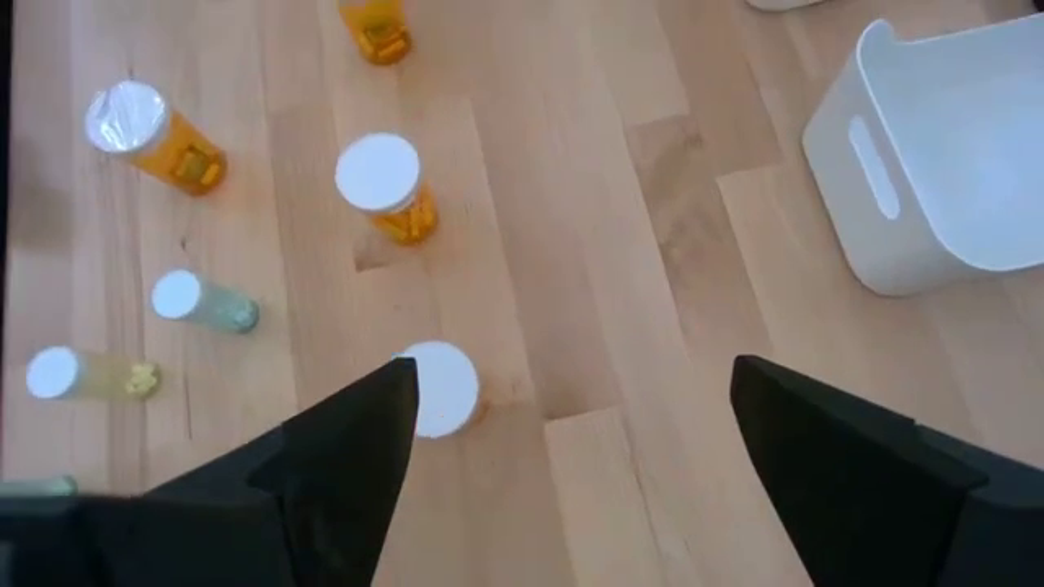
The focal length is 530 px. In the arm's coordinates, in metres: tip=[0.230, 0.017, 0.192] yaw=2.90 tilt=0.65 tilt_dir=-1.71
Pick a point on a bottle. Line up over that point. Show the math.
Bottle: at (436, 388)
Spot straight below the gripper: (569, 426)
Offset right in the image ≈ -0.063 m
Offset up in the image ≈ 0.014 m
Image right, in the arm's axes = (cos(yaw), sin(yaw)) = (cos(2.90), sin(2.90)) = (-0.971, 0.239)
Image up, in the arm's axes = (-sin(yaw), cos(yaw)) = (-0.239, -0.971)
Move = offset right × image right + offset up × image up = -0.063 × (-0.971, 0.239) + 0.014 × (-0.239, -0.971) = (0.058, -0.029) m
Goal = tip + move = (0.230, 0.017) + (0.058, -0.029) = (0.288, -0.012) m
Length of the move = √(0.058² + (-0.029)²) = 0.065 m
Lined up before moving (within 0.02 m)? 0.065 ≥ 0.02, so no
